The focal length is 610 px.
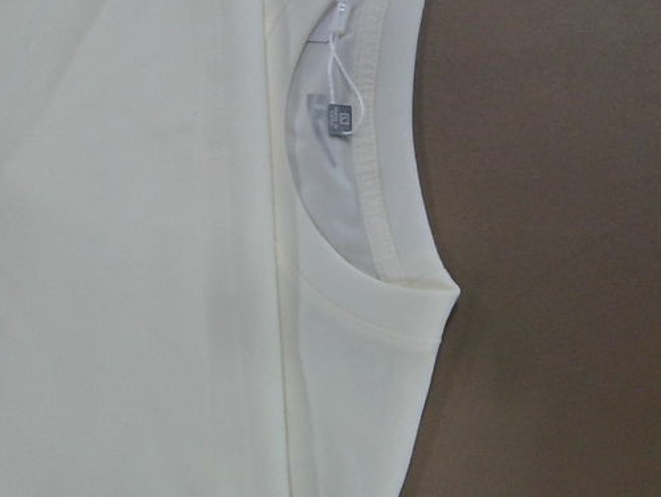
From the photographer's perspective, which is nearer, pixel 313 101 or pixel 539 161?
pixel 539 161

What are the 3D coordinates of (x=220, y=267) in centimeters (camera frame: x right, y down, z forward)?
(-5.3, 0.9, 30.1)

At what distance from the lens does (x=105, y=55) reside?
336 millimetres

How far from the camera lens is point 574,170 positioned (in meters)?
0.252

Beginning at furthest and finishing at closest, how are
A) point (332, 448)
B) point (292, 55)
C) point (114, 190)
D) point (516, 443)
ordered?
point (114, 190) → point (292, 55) → point (332, 448) → point (516, 443)

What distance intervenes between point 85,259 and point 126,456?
0.103 m

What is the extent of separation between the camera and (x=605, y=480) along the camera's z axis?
9.35 inches

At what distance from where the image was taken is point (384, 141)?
0.279m

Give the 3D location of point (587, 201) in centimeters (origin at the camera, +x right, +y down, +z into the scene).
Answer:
(10.6, -1.9, 24.9)

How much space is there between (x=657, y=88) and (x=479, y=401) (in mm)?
148

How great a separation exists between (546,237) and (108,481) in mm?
241

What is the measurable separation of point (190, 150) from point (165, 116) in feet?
0.081

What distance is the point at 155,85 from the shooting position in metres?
0.323

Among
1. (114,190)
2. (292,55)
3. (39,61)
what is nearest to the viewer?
(292,55)

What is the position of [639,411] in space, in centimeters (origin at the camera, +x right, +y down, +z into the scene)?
(12.1, 6.4, 23.6)

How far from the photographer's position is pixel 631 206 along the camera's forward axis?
0.799ft

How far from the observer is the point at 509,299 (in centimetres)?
25.6

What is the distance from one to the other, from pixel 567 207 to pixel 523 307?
0.149 ft

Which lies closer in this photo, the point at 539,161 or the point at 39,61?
the point at 539,161

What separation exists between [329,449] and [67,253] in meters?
0.175

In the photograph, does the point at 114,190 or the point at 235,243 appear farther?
the point at 114,190

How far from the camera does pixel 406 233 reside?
272mm

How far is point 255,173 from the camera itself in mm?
299
